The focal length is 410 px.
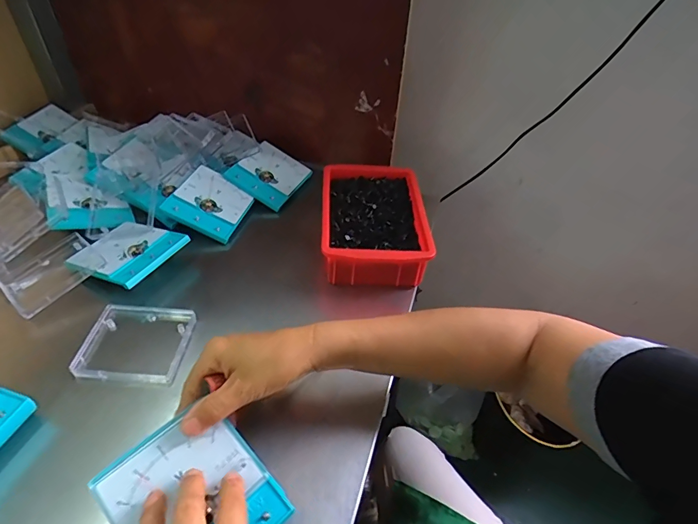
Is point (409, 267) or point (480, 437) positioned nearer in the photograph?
point (409, 267)

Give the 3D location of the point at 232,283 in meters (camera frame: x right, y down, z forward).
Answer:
(-0.147, 0.028, 0.517)

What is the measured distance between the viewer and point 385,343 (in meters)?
0.342

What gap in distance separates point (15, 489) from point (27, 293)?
0.229 metres

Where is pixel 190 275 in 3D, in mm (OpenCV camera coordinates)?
(-198, 17, 515)

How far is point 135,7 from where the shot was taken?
2.031ft

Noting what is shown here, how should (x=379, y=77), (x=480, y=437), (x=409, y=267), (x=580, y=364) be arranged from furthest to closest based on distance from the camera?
(x=480, y=437), (x=379, y=77), (x=409, y=267), (x=580, y=364)

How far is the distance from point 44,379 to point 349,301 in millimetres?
326

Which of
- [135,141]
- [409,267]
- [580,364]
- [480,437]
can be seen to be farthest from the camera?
[480,437]

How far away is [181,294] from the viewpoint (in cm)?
48.6

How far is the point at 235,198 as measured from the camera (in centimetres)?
59.7

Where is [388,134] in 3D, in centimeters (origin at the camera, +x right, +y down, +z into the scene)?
(6.0, -19.5, 62.7)

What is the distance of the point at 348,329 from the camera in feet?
1.126

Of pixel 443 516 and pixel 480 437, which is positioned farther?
pixel 480 437

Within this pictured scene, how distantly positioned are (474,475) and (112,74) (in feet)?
4.083

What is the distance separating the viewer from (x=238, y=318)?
0.475 meters

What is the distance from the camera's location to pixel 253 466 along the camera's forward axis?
1.049 ft

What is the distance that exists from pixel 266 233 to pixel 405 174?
220 mm

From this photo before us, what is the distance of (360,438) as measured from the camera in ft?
1.262

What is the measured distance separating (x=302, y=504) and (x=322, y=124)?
525mm

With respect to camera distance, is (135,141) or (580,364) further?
(135,141)

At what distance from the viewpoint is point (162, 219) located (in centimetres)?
56.0

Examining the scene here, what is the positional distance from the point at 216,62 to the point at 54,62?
27.8cm
